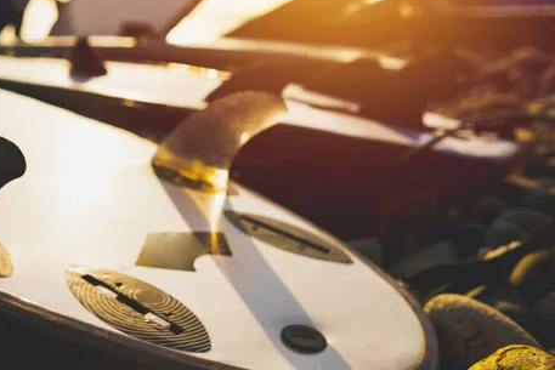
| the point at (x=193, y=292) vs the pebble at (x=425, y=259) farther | The pebble at (x=425, y=259) |
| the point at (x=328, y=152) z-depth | 1.4 m |
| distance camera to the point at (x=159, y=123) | 1.5 m |
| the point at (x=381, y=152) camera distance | 1.4 m |
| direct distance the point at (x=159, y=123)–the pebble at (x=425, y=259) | 0.4 m |
